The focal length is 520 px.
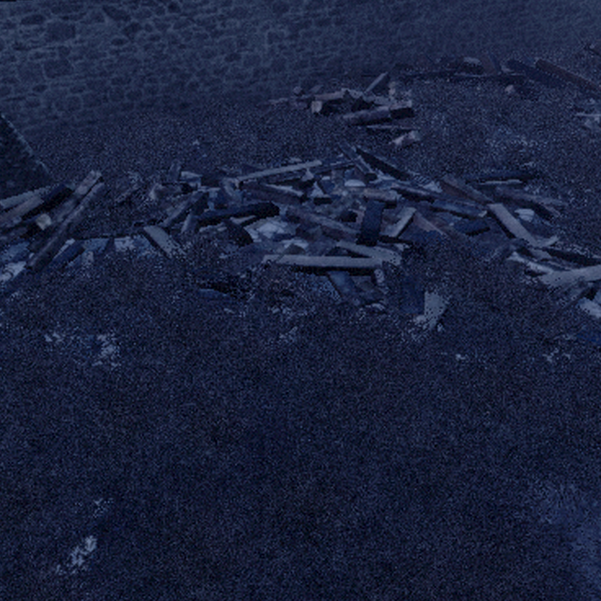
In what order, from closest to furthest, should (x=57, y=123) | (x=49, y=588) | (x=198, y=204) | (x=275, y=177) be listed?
(x=49, y=588) → (x=198, y=204) → (x=275, y=177) → (x=57, y=123)

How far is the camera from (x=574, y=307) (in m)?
5.40

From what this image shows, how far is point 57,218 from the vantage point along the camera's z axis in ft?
22.3

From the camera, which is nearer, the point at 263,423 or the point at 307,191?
the point at 263,423

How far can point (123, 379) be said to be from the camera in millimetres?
4507

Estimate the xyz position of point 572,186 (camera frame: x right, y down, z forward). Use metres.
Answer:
(3.72, -1.62, 7.39)

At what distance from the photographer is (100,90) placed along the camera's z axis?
365 inches

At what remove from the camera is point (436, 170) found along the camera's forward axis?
7.71 m

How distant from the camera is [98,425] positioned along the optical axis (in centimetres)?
406

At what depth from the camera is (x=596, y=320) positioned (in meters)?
5.47

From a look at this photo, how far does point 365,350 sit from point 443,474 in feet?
3.60

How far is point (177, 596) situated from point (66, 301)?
3.22 meters

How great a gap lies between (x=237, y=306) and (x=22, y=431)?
2125mm

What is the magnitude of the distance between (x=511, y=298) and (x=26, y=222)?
577 cm

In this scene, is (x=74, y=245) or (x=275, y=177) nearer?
(x=74, y=245)

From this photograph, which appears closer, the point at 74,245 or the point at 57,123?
the point at 74,245

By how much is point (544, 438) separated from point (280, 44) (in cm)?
925

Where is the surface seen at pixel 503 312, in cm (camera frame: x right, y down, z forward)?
(193, 7, 529)

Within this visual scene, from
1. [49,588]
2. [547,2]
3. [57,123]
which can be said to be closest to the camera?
[49,588]

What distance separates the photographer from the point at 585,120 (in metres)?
9.22

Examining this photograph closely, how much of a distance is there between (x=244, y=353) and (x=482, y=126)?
7185 mm

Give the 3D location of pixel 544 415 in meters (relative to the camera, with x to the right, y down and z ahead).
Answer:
(1.74, 0.78, 4.10)

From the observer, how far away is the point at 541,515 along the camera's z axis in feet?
12.1
